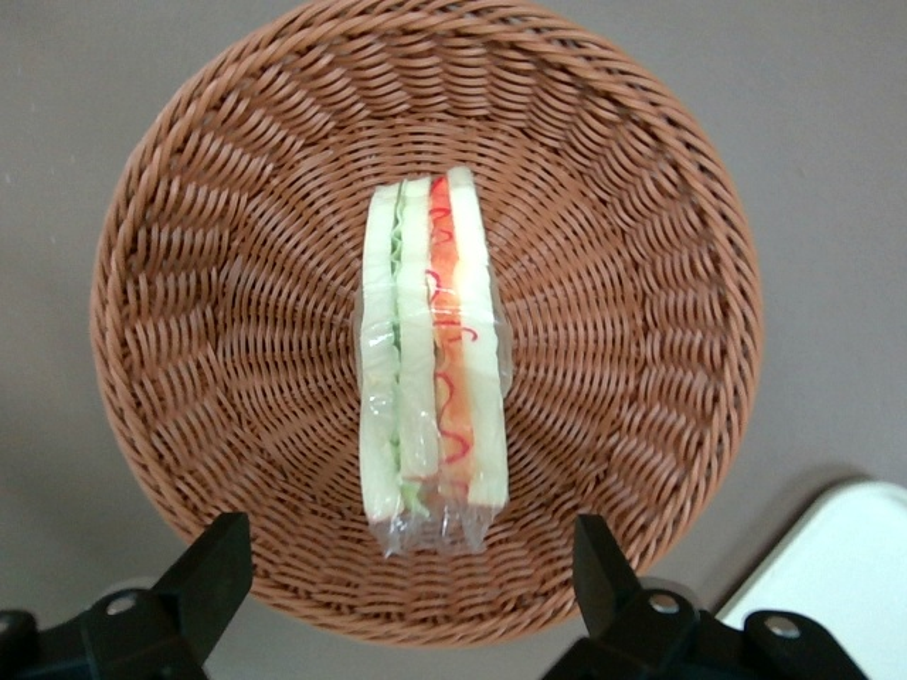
how far forward must the claw go to be level with the sandwich
Answer in cm. Just the number. 3.3
Q: lateral offset of the tray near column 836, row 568 from the end effector's fingertips. Answer in cm. right: 23.2
Alignment to the basket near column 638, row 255, two components please: lateral and vertical. Answer in cm. right: 10.1 and up: 7.9
